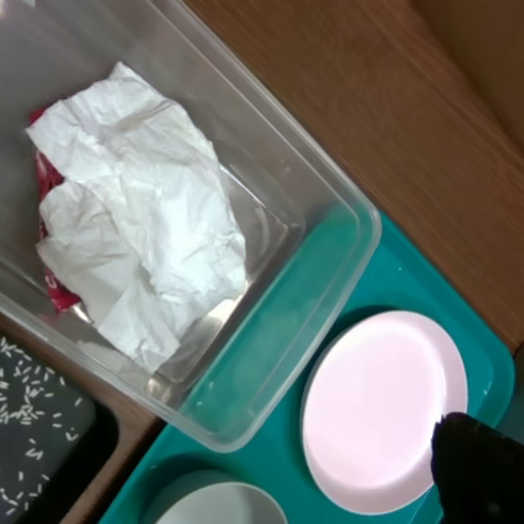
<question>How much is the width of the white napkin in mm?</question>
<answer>177</answer>
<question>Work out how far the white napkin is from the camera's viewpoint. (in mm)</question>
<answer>305</answer>
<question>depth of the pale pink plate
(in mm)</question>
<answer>445</answer>
